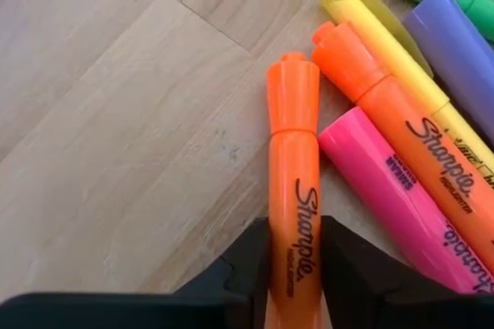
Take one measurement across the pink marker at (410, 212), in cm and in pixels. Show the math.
Real span ≈ 1.7 cm
Edge pixels: (387, 231), (430, 197)
Span in the image = √((430 − 387)² + (231 − 197)²) = 55 px
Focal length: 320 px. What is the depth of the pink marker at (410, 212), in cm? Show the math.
Distance = focal length × real span / span in the image = 320 × 1.7 / 55 = 9.9 cm
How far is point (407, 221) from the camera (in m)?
0.10
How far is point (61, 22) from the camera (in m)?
0.11
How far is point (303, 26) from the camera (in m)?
0.11
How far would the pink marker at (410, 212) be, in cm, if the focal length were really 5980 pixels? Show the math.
Distance = focal length × real span / span in the image = 5980 × 1.7 / 55 = 184.8 cm
